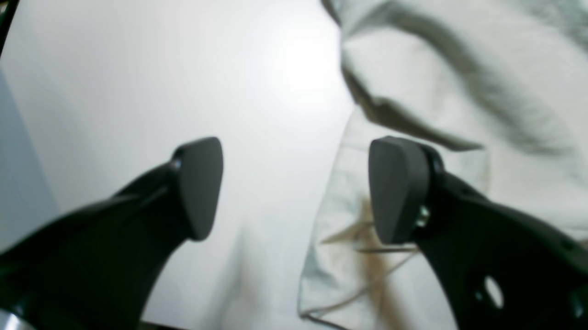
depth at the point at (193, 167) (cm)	8.2
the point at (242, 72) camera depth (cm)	20.2
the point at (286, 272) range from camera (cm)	18.7
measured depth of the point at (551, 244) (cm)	4.7
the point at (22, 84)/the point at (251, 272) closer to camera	point at (251, 272)
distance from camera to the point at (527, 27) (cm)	18.1
